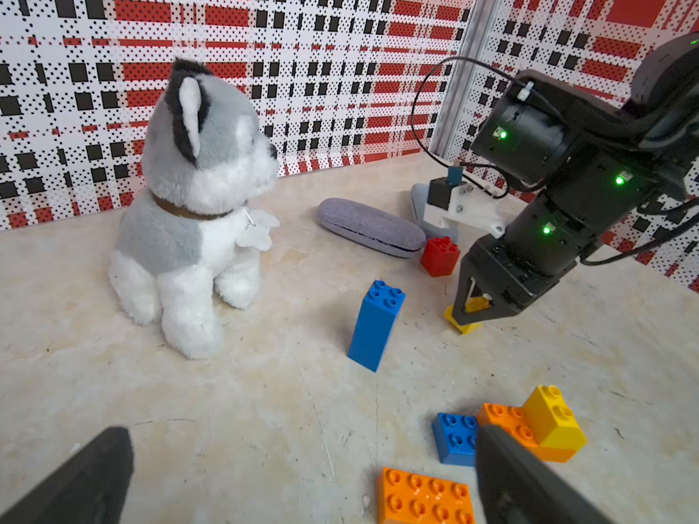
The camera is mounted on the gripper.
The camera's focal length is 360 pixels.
Prompt: Which one is closer to the lens, the four-stud brick @ 439,256 or the loose orange brick @ 427,506, in this image?
Response: the loose orange brick

Prompt: How long is the oblong case @ 369,227 in actual size in centimetres?
Response: 15.7 cm

Prompt: Would the oblong case @ 369,227 go between two walls 4 cm apart? Return a boolean.
Response: false

Prompt: Not the pixel distance, the real one: how far is the four-stud brick @ 439,256 from the loose orange brick @ 427,506 in centimetres?
Response: 28.3 cm

